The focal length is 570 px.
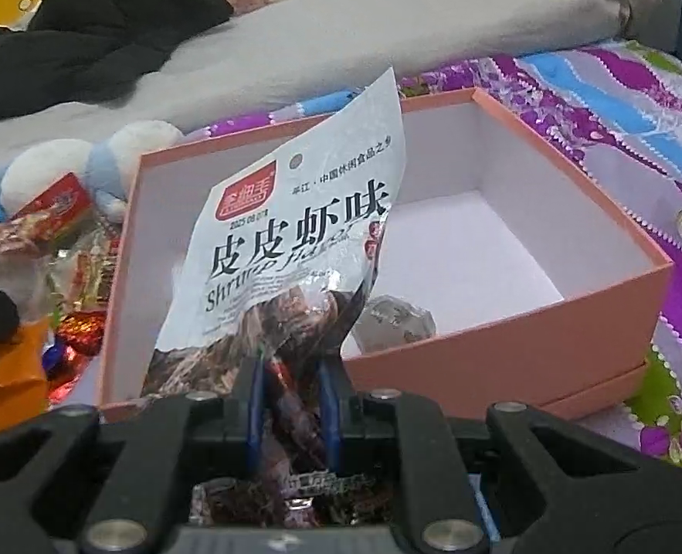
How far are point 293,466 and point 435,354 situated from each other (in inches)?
6.80

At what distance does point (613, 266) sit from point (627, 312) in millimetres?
67

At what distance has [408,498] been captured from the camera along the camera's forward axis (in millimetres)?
67

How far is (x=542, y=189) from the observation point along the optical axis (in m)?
0.451

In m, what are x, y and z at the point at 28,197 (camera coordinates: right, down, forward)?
(-0.333, -0.082, 0.544)

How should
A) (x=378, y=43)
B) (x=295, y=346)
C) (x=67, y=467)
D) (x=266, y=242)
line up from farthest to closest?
1. (x=378, y=43)
2. (x=266, y=242)
3. (x=295, y=346)
4. (x=67, y=467)

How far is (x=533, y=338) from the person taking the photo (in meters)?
0.297

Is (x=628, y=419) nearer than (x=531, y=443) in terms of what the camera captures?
No

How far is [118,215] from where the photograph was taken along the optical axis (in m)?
0.568

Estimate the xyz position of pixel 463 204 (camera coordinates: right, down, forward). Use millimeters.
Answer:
(127, -73, 579)

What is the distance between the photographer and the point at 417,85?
2.389 ft

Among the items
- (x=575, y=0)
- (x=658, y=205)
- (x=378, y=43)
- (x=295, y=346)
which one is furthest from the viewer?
(x=575, y=0)

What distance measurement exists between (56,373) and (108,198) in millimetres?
209

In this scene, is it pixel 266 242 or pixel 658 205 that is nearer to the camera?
pixel 266 242

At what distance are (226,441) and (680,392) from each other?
378 mm

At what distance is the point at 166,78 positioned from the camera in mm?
837

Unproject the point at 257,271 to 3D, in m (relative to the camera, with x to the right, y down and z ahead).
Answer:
(-0.026, -0.002, 0.179)

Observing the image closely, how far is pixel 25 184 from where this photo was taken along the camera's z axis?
54.7 centimetres

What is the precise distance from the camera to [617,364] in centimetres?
33.6

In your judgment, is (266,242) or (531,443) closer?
(531,443)

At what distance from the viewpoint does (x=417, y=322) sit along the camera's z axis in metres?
0.388

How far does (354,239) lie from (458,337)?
5.34 inches

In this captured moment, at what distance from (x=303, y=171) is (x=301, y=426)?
10.6 cm
